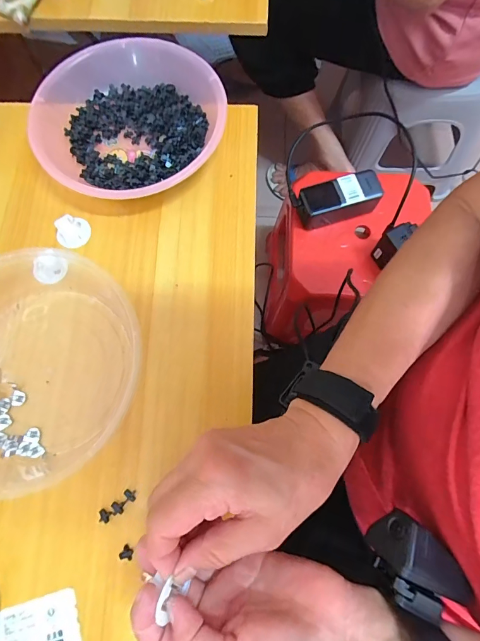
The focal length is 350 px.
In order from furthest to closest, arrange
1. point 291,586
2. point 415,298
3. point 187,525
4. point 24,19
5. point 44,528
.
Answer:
point 24,19
point 44,528
point 415,298
point 291,586
point 187,525

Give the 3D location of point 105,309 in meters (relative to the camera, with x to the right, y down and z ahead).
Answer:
(-0.126, -0.010, 0.330)

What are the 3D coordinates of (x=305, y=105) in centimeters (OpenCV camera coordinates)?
(13.9, -45.5, 75.0)

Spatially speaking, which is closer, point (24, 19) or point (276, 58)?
point (24, 19)

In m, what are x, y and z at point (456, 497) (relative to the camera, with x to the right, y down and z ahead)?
(0.137, 0.112, 0.224)

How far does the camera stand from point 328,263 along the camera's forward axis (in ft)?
1.96

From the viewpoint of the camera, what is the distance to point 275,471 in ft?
0.65

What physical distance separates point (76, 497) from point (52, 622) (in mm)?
87

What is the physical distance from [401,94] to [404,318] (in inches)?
25.00

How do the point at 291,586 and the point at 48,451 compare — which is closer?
the point at 291,586

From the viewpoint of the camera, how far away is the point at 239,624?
0.20 m

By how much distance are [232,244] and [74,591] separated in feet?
1.04

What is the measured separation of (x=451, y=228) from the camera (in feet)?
0.84

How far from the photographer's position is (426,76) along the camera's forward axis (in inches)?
24.41

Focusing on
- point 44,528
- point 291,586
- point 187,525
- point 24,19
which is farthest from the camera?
point 24,19

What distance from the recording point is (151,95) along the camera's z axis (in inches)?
15.58

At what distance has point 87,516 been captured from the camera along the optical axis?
0.28 meters

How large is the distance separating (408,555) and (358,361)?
11.4 centimetres

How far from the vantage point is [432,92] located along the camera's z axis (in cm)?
66.4

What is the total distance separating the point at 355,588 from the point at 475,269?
222mm

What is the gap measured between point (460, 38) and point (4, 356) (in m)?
0.76

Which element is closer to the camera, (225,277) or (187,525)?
(187,525)

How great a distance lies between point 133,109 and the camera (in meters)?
0.39
